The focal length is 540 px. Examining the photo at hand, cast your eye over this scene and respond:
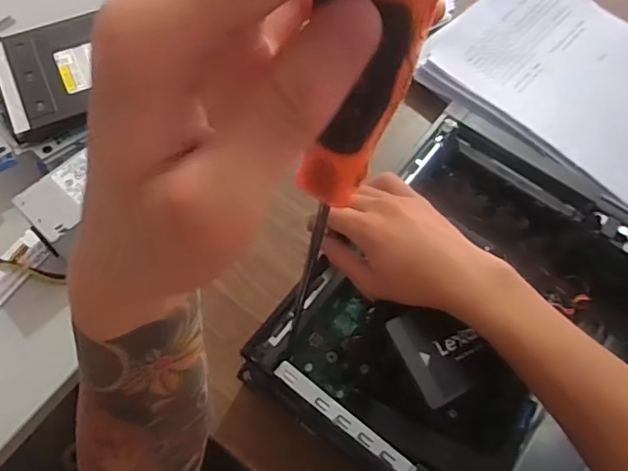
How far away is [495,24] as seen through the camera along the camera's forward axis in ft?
2.095

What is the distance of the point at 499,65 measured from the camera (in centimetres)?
62.2

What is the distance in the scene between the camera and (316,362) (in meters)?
0.495

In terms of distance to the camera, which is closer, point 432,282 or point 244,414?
point 432,282

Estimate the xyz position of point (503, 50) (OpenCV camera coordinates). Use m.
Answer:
(0.217, -0.211, 0.629)

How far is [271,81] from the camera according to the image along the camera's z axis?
0.124 metres

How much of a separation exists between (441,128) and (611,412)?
0.916 ft

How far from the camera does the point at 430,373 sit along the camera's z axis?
0.392 meters

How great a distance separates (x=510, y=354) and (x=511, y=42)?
403mm

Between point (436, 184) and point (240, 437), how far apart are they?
32.4 centimetres

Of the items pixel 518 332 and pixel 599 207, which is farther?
pixel 599 207

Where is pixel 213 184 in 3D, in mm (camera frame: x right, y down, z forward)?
(-23, -12, 123)

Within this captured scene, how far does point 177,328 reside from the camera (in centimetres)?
22.2

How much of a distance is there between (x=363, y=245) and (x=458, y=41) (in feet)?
1.141

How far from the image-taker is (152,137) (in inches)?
5.02

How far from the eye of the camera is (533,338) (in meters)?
0.374

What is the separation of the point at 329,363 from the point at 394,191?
169 mm

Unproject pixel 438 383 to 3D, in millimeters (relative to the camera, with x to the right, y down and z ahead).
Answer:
(90, 107, 394)

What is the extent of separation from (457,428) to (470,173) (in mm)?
257

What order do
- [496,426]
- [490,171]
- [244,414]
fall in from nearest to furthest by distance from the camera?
[496,426]
[244,414]
[490,171]

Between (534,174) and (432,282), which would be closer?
(432,282)

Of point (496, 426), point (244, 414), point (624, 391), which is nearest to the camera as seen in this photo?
point (624, 391)

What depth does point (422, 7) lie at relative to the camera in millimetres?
129
